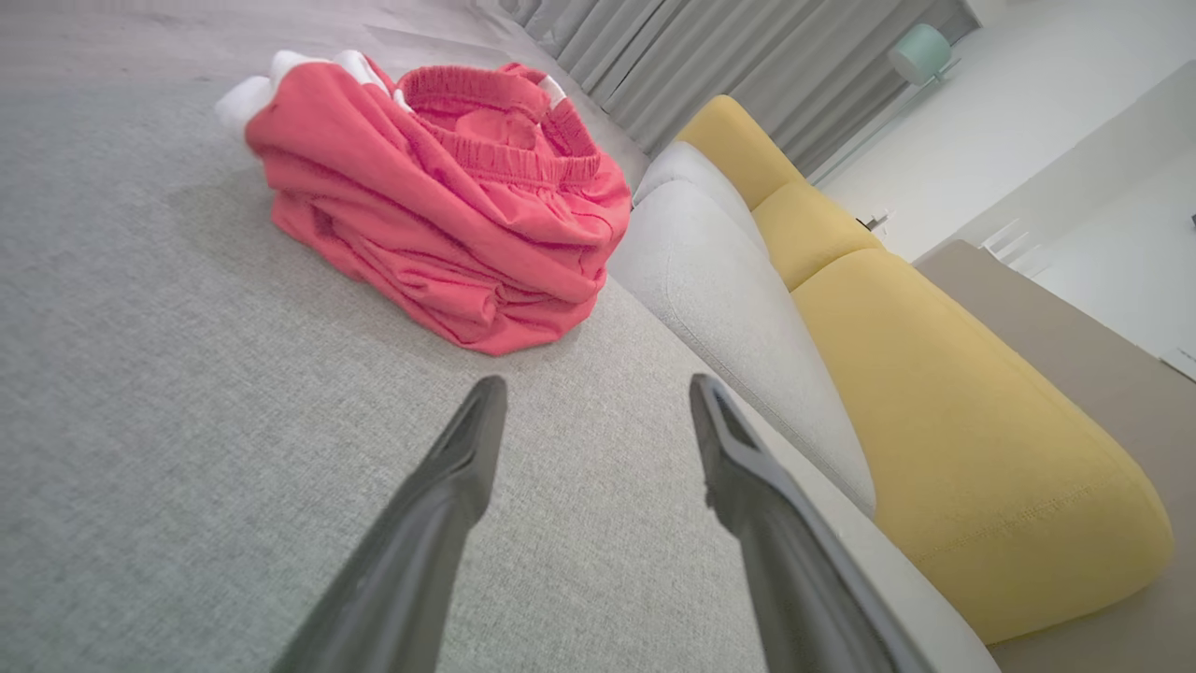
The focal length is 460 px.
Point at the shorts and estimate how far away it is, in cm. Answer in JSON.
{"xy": [448, 197], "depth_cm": 19.8}
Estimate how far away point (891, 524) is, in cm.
78.6
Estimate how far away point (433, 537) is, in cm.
6.8
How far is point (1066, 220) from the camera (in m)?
1.56
